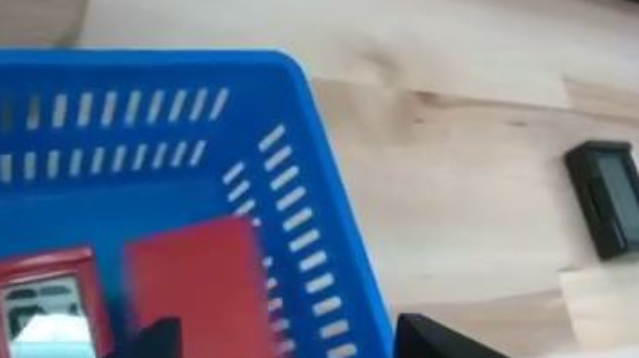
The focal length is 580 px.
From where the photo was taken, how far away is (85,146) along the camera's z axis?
17.6cm

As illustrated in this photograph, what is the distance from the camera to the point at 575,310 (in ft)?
0.945

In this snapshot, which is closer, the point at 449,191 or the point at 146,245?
the point at 146,245

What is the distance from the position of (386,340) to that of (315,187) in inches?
1.91

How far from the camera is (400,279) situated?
0.245 metres

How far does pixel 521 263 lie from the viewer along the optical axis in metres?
0.284

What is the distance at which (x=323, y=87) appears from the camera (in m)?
0.271

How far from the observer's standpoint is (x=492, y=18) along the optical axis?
35.9 cm

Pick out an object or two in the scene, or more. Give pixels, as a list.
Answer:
- square blue bin (103, 250)

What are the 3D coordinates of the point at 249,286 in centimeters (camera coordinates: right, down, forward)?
(-2.0, 3.1, 16.4)

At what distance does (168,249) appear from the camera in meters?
0.166

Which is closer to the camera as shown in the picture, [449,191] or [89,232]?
[89,232]

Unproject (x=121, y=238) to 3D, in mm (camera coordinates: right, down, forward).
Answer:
(-68, 20, 191)

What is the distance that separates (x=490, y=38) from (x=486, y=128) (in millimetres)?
64

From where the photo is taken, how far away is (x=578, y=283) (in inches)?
11.72

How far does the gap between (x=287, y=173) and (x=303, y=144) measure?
0.018 m

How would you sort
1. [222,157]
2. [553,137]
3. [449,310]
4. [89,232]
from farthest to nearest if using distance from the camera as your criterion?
[553,137] > [449,310] > [222,157] > [89,232]

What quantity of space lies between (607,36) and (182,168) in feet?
1.067
